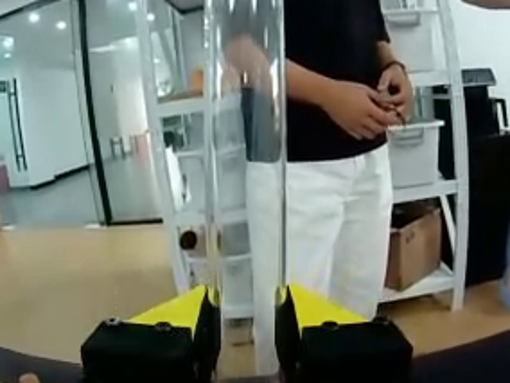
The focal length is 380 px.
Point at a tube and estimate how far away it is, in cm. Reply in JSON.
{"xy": [243, 132], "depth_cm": 9.5}
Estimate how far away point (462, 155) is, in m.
1.300
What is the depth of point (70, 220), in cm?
342.1
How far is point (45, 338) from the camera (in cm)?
148.0
